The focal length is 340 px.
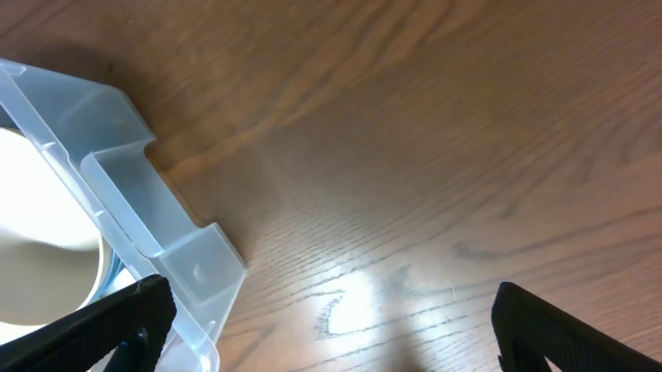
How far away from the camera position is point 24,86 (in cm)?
21.7

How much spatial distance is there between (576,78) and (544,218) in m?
0.127

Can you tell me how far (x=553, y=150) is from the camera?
30.0 centimetres

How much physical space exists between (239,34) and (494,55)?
0.227m

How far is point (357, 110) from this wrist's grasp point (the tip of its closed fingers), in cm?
23.9

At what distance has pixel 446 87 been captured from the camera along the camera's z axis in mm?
297

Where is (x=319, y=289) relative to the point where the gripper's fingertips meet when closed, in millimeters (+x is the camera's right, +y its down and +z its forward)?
(-9, 76, 257)

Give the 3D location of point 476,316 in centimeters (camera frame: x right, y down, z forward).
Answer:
(15.2, 13.5, 34.2)

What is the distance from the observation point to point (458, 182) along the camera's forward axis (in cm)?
31.4

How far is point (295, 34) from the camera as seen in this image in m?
0.300

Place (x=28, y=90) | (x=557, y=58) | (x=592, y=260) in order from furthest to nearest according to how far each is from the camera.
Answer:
(x=592, y=260) → (x=557, y=58) → (x=28, y=90)

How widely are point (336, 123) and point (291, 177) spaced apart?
6.8cm

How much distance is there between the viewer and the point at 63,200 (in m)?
0.322

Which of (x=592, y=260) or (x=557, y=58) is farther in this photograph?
(x=592, y=260)

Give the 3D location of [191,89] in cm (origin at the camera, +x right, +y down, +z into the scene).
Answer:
(-13.0, -9.1, 31.9)

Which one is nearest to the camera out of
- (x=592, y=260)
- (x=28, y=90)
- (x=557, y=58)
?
(x=28, y=90)

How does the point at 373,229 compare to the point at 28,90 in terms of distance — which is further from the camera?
the point at 373,229

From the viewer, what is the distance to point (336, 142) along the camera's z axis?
0.317 metres

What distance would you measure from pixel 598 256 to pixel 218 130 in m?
0.383

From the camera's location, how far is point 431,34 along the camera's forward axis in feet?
0.949

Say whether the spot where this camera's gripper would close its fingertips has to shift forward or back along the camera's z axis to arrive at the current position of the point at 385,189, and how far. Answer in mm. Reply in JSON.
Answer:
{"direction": "forward", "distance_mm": 228}

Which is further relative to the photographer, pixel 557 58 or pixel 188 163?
pixel 188 163

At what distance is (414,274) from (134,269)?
0.813 feet

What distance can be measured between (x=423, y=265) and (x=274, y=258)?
5.97 inches

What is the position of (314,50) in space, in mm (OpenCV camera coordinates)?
(-12, -121, 301)

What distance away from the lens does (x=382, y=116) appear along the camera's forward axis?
1.010 ft

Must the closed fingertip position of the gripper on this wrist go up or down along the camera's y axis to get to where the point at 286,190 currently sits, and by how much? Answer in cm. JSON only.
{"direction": "up", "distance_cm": 2.9}
